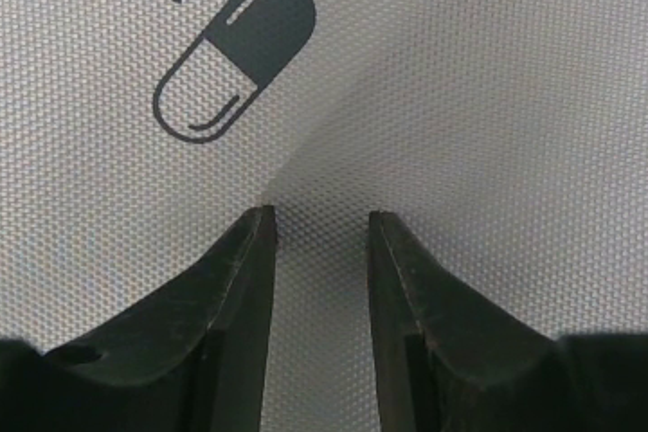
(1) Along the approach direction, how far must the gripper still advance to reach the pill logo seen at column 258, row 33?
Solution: approx. 21 mm
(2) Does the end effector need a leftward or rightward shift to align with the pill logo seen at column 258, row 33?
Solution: left
